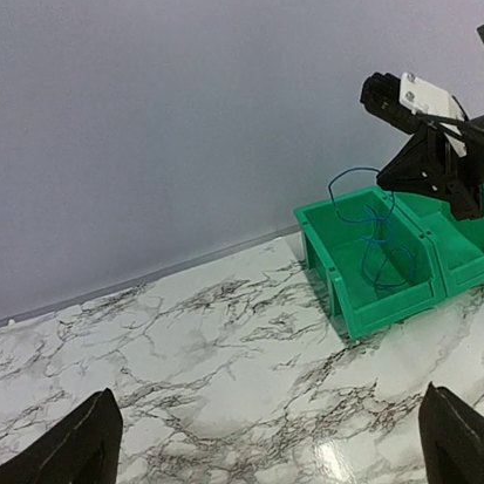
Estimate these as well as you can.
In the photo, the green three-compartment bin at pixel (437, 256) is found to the right of the gripper.
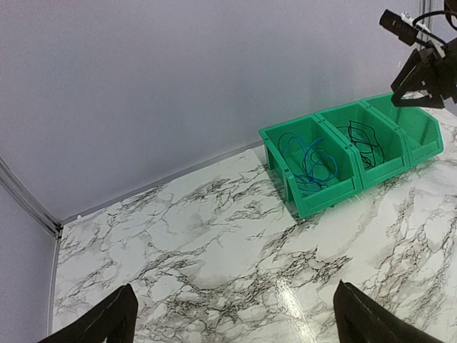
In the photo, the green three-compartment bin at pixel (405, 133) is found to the right of the gripper.
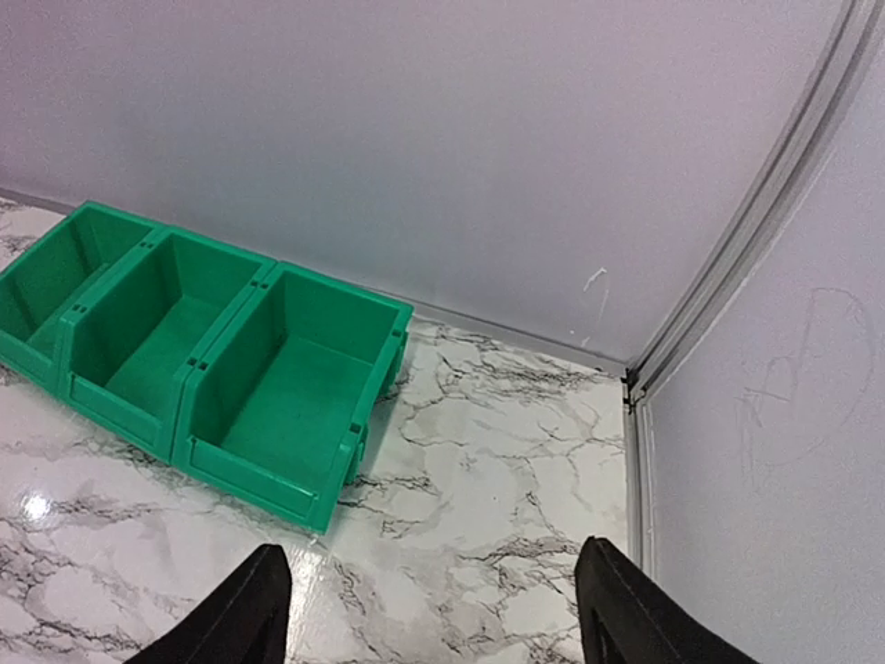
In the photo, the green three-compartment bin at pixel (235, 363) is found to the left of the gripper.
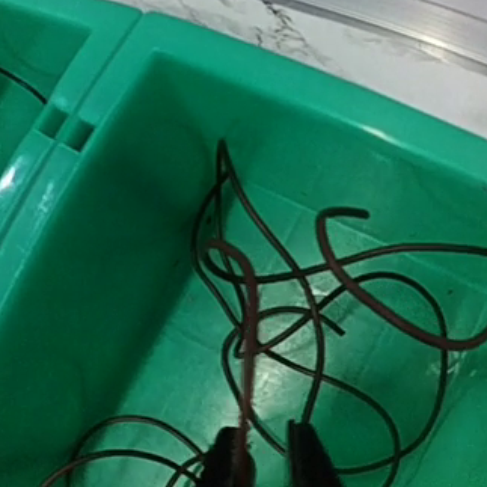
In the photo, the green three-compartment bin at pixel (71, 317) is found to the left of the gripper.
